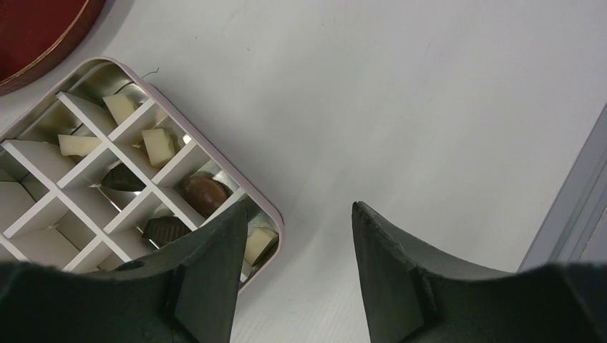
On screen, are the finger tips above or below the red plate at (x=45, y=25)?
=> The finger tips appear below the red plate at (x=45, y=25) in the shot.
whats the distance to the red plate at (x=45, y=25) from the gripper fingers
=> Something like 0.266 metres.
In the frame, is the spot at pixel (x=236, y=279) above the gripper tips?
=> No.
